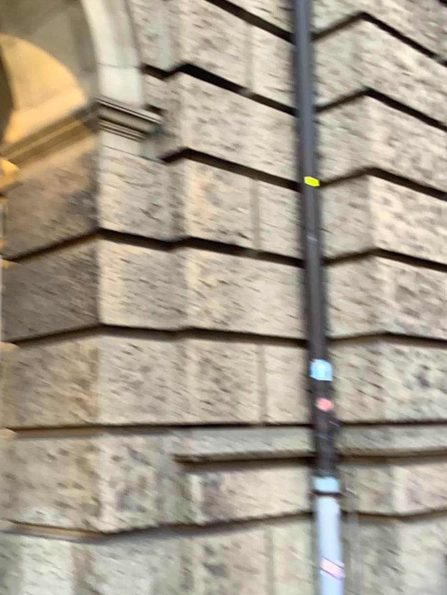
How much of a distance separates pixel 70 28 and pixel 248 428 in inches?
96.6

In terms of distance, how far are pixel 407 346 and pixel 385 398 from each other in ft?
1.17

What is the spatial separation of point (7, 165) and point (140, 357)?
1579 millimetres

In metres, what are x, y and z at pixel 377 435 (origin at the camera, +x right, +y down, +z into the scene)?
(0.88, 0.79, 4.54)

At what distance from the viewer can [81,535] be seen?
386 centimetres

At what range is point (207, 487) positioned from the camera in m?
4.20

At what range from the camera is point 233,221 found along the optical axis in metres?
4.57

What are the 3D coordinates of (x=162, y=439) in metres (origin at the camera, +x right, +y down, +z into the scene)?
(-0.32, 0.74, 4.09)

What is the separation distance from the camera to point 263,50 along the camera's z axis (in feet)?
16.1

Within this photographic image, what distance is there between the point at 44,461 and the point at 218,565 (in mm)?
1067

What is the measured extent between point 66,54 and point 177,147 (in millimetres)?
828

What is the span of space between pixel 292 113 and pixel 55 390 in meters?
2.30

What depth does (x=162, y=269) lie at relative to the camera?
4259 mm

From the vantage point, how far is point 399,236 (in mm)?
4816

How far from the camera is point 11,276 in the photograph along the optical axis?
450 cm

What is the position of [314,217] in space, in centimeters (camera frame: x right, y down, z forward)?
(57, -50, 489)

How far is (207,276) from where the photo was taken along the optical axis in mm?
4410

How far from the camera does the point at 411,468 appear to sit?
14.9 feet

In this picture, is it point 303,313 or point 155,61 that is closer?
point 155,61
